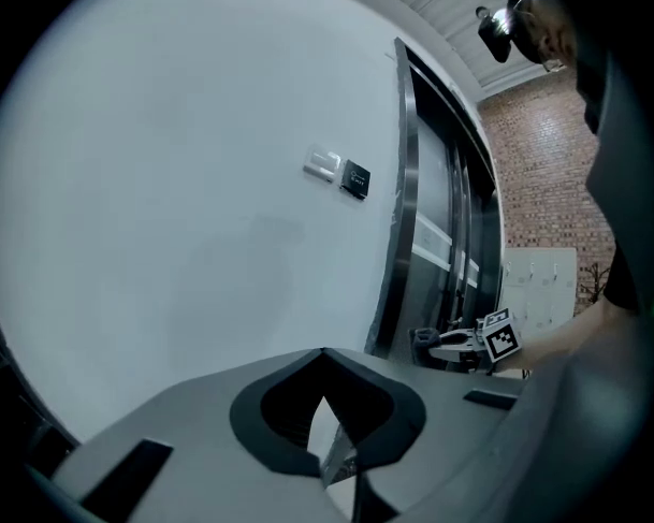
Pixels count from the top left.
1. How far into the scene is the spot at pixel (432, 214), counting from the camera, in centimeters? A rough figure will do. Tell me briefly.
The spot at pixel (432, 214) has a depth from the camera of 88cm.
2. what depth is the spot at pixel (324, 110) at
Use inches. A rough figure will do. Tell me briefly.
The distance from the camera to the spot at pixel (324, 110) is 14in.
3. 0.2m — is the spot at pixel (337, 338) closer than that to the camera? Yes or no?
No.
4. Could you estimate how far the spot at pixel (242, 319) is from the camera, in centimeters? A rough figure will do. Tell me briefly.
From the viewpoint of this photo, the spot at pixel (242, 319) is 29cm away.
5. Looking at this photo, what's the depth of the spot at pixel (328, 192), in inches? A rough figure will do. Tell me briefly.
The spot at pixel (328, 192) lies at roughly 15in from the camera.
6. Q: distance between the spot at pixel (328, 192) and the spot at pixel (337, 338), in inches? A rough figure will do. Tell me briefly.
Going straight from the spot at pixel (328, 192) to the spot at pixel (337, 338) covers 14in.
